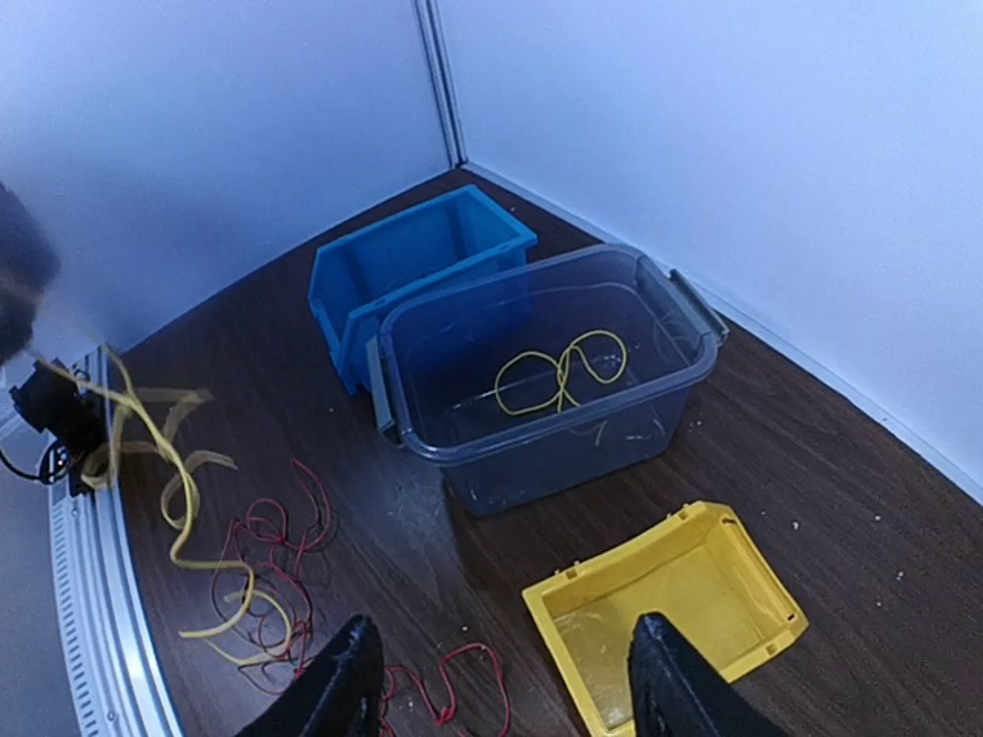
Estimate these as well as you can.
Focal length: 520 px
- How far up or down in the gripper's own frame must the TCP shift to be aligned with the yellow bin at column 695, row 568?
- down: 21.6 cm
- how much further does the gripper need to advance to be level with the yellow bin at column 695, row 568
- 22.0 cm
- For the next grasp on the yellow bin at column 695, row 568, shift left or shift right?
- right
